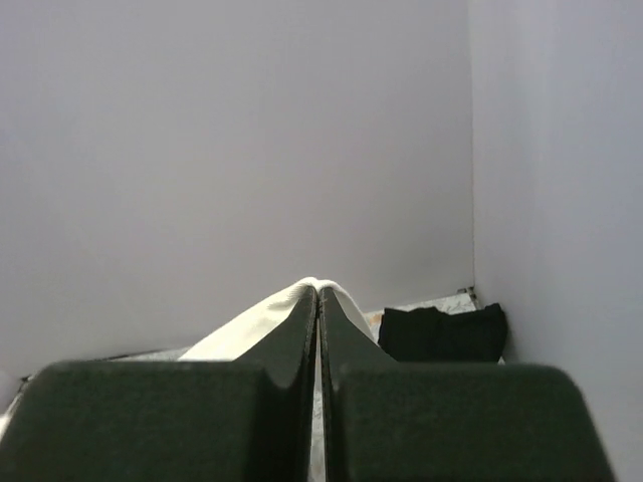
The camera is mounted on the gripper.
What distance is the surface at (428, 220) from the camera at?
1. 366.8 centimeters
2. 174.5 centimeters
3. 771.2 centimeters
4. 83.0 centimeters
4.
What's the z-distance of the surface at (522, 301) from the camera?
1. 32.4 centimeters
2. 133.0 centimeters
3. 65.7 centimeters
3.
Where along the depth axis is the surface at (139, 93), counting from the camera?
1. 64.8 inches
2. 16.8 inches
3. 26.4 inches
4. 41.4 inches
3.
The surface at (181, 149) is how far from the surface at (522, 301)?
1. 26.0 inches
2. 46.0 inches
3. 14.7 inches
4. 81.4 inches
1.
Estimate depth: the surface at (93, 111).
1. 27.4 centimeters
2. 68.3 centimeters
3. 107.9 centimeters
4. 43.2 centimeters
2.
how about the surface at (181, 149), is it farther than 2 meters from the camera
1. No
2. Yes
1.
